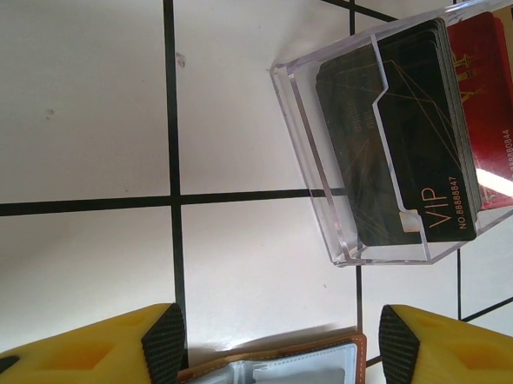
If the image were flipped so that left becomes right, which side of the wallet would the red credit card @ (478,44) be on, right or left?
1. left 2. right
1
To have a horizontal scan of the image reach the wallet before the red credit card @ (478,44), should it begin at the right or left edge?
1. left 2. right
1
